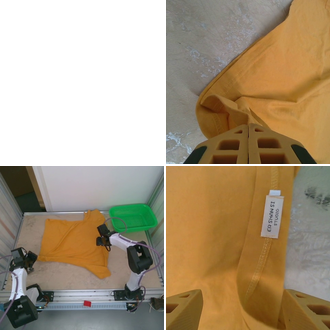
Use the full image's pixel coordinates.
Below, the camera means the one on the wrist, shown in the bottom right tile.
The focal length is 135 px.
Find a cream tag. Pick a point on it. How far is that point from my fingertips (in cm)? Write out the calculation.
Where the fingertips would meet: at (242, 295), depth: about 9.4 cm
Cream tag: at (272, 216), depth: about 13.2 cm
Ahead = object depth - fingertip depth = 13.2 - 9.4 = 3.8 cm
Right of the fingertips: about 2.9 cm
Down from the fingertips: about -6.4 cm
Total distance = sqrt(ahead^2 + right^2 + down^2) = sqrt(3.8^2 + 2.9^2 + (-6.4)^2) = 8.0 cm
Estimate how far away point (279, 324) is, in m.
0.133
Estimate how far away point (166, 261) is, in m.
0.141
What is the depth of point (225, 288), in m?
0.139
